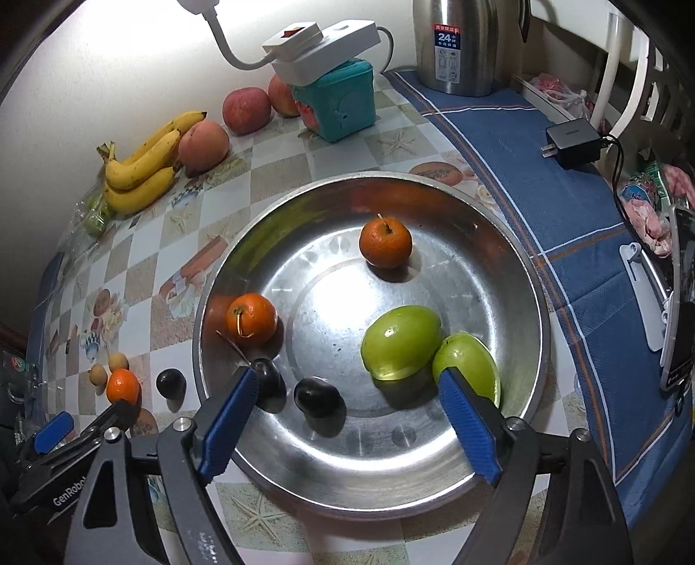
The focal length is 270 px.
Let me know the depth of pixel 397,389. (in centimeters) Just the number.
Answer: 16.3
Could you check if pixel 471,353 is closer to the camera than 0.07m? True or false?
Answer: False.
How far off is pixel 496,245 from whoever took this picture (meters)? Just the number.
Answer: 0.159
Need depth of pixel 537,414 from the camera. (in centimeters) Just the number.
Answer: 13.5
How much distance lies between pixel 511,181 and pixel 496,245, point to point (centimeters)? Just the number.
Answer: 11.0
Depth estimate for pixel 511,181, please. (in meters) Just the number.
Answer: 0.207
